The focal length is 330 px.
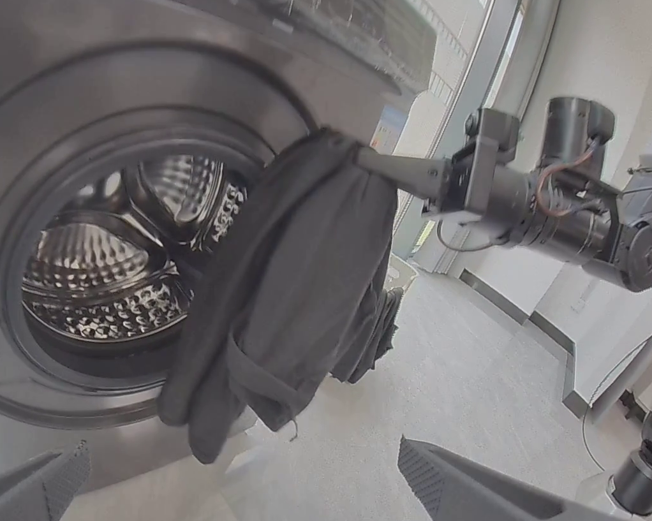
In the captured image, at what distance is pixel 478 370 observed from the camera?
1460mm

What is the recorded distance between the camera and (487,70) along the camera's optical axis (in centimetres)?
182.6

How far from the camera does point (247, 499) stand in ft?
1.853

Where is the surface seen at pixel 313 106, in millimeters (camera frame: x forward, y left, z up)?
(313, 7, 151)

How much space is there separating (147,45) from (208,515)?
72.2 cm

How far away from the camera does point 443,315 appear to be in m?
1.786

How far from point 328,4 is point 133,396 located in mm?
484

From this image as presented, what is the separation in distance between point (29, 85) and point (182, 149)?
0.408 feet

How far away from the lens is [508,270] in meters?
2.331

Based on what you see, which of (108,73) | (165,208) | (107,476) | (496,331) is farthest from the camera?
(496,331)

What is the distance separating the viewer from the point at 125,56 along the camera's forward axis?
0.573ft

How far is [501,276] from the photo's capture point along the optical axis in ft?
7.770

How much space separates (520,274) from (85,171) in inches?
103.00

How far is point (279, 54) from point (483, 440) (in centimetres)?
128.7

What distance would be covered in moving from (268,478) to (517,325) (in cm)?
216.2

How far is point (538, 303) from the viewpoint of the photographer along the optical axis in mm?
2268

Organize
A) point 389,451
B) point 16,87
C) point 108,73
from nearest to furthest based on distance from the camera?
1. point 16,87
2. point 108,73
3. point 389,451

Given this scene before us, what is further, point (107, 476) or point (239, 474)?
point (239, 474)

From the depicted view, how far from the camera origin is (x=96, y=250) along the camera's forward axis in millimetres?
500

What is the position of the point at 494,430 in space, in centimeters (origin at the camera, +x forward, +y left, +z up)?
(114.3, -66.6, -61.5)

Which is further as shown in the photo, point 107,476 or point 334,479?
point 334,479

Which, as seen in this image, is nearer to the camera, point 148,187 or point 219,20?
point 219,20

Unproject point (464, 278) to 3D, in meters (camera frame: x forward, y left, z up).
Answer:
(2.524, -1.060, -0.126)
